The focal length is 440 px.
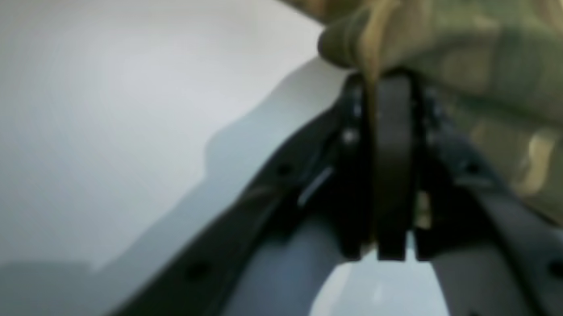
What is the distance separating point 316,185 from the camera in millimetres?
85

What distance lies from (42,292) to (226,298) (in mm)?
204

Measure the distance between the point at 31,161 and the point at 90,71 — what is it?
4.9cm

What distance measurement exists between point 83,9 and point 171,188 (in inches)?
3.76

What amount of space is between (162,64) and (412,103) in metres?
0.160

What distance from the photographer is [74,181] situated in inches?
9.19

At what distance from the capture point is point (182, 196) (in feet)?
0.761

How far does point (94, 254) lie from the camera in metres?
0.234

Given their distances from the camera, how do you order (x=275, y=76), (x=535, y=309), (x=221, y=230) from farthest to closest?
(x=275, y=76) > (x=221, y=230) > (x=535, y=309)

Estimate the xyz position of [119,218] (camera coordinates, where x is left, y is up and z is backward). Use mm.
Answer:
(74, -28, -233)

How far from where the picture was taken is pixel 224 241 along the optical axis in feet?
0.237

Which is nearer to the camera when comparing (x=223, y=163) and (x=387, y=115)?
(x=387, y=115)

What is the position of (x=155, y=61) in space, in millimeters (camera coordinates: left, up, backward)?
(59, 48, -231)

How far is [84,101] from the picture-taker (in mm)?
233

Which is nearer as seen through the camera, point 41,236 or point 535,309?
point 535,309

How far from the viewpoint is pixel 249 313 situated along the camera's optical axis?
0.069m

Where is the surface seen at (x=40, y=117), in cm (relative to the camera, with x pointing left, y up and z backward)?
(10.9, 2.0, -23.4)

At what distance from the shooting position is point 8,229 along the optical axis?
0.235 meters

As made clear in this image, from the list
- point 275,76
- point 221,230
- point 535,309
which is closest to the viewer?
point 535,309

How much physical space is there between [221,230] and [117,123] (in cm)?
17.3

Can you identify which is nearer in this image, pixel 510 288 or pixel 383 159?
pixel 510 288

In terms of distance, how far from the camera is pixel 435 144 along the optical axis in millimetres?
87
